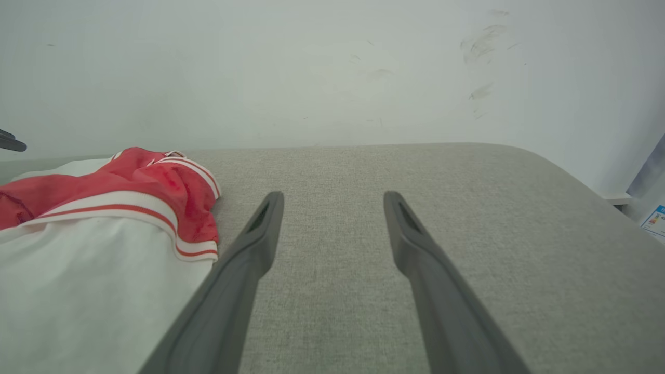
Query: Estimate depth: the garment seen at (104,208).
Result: 14.4 cm
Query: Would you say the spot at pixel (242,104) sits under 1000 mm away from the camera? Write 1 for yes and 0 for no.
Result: 1
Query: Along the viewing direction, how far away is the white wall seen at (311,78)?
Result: 50.4 cm
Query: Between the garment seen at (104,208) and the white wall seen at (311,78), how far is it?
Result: 43.5 cm
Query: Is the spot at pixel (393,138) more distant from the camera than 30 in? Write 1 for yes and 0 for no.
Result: 0
